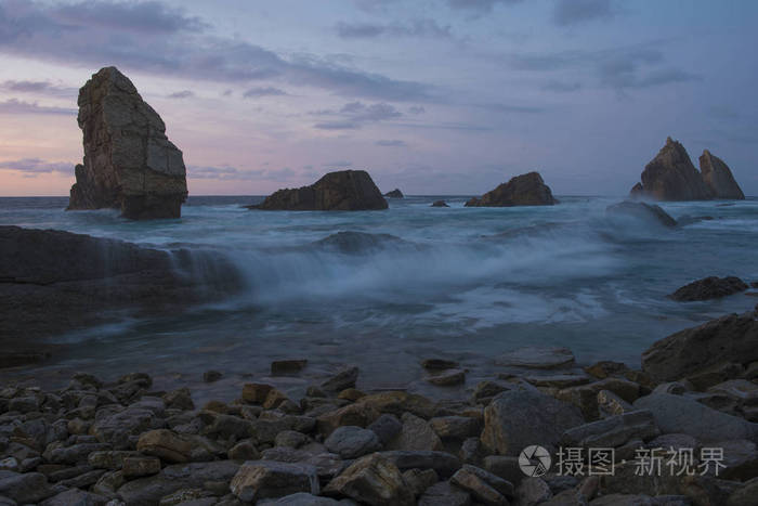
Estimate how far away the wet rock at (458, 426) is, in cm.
290.4
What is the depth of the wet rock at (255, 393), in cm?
383.6
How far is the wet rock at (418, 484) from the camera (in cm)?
225.6
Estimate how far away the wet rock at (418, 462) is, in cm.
241.6
